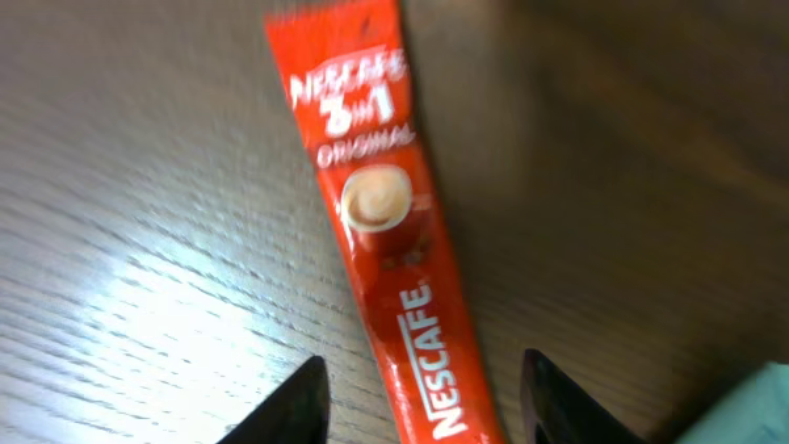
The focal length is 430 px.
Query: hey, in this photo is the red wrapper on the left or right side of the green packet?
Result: left
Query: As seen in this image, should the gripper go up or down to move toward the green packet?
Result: down
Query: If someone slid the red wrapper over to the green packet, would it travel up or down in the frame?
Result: down
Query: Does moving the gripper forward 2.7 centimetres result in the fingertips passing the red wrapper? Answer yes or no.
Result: No
